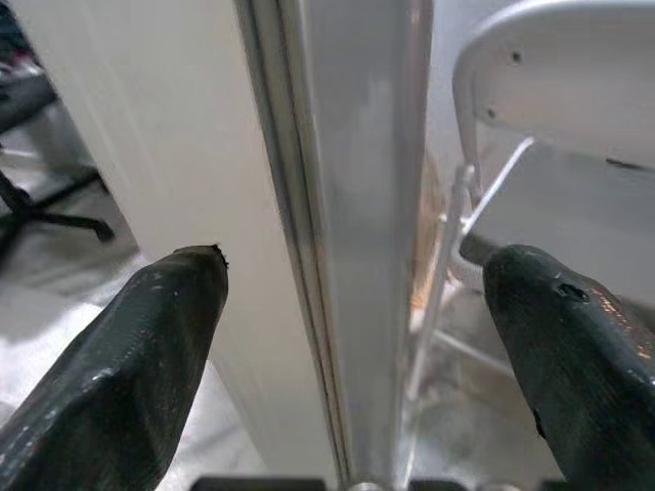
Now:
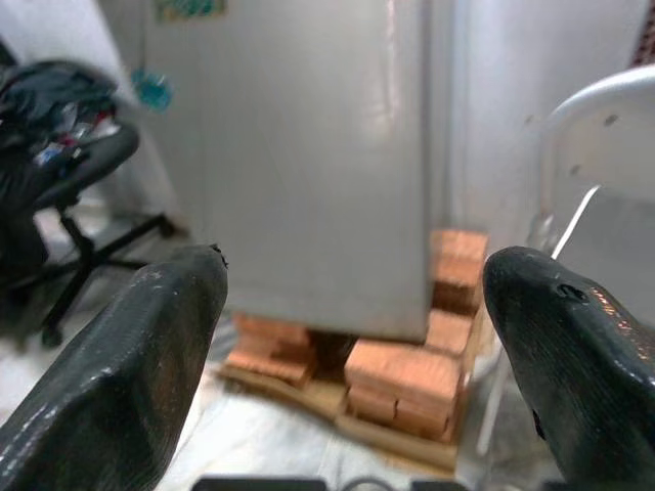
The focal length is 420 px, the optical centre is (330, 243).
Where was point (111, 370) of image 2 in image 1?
on the gripper
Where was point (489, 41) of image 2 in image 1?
out of view
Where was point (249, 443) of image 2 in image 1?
hidden
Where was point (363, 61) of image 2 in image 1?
out of view
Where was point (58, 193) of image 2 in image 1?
out of view
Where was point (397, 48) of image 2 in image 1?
out of view
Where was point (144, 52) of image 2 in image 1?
out of view
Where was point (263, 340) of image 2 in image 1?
hidden
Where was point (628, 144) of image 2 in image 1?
[535, 85]
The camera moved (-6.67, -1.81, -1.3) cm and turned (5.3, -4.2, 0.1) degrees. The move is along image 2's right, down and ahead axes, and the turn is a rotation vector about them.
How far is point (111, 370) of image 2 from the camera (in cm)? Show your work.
Match in image 1: it moves with the camera, so can't triangulate
Depth ≈ 5.7 cm
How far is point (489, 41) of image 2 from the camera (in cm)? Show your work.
Match in image 1: out of view, so can't triangulate
Depth ≈ 83.2 cm
